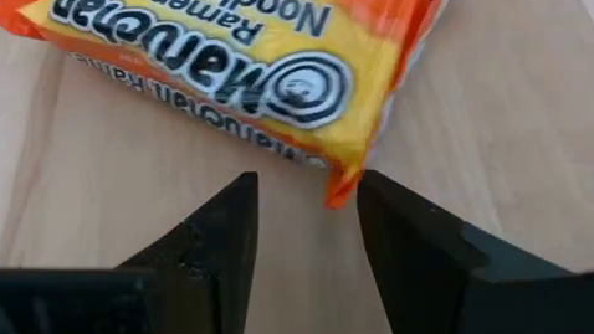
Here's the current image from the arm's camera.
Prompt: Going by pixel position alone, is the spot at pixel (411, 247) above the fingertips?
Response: no

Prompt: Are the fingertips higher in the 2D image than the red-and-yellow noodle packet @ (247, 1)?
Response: no

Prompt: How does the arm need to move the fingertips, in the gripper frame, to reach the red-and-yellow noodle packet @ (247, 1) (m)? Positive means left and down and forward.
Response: (0.016, -0.047, 0.020)

